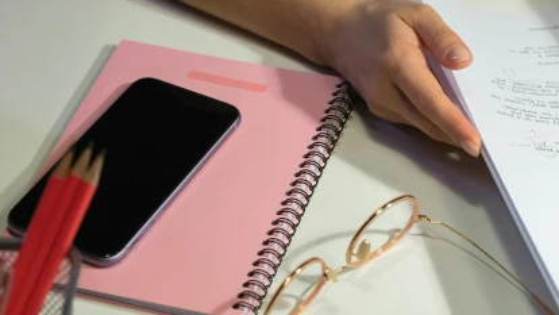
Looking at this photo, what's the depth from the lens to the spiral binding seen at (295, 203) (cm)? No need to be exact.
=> 75 centimetres
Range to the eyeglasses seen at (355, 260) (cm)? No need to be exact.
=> 72 centimetres
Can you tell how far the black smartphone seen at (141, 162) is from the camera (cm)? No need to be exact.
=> 75 centimetres
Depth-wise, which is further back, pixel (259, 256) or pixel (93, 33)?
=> pixel (93, 33)
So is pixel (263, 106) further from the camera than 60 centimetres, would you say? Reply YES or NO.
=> YES
